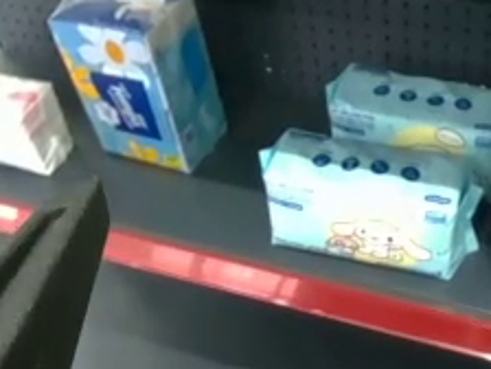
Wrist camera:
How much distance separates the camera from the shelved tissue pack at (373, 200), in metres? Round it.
Roughly 0.69 m.
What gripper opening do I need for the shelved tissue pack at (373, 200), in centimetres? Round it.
Somewhere near 12 cm.
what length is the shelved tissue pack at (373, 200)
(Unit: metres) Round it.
About 0.20 m, I think.
